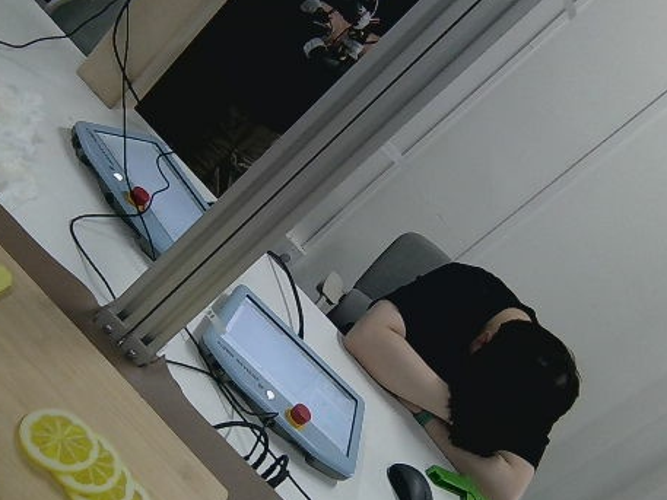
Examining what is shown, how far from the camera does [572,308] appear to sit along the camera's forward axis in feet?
8.151

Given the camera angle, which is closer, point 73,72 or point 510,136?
point 73,72

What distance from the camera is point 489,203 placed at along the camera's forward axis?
2.446 m

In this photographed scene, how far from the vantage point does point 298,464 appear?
922mm

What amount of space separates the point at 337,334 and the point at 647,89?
5.032 feet

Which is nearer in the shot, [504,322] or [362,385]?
[362,385]

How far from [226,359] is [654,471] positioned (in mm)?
1906

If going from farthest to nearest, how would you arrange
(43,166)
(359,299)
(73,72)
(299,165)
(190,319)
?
1. (359,299)
2. (73,72)
3. (43,166)
4. (190,319)
5. (299,165)

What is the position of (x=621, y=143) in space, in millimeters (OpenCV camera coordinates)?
(959, -354, 2309)

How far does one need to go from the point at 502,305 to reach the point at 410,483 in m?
0.497

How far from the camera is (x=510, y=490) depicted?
51.86 inches

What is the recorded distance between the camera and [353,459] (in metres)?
0.981

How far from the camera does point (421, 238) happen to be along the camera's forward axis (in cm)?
195.3

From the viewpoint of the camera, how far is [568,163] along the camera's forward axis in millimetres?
2360

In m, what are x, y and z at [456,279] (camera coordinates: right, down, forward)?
(0.256, 0.062, 1.419)

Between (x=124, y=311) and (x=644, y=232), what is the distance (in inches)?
85.24

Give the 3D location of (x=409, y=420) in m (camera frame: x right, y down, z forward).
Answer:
(0.149, 0.336, 1.319)

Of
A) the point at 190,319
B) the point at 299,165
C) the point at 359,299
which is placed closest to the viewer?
the point at 299,165

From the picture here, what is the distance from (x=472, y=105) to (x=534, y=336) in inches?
50.56

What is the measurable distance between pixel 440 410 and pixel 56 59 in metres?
0.964

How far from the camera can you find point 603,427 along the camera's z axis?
8.421 ft

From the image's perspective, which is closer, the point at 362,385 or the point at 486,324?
the point at 362,385

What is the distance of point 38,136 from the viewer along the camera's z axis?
3.225 ft
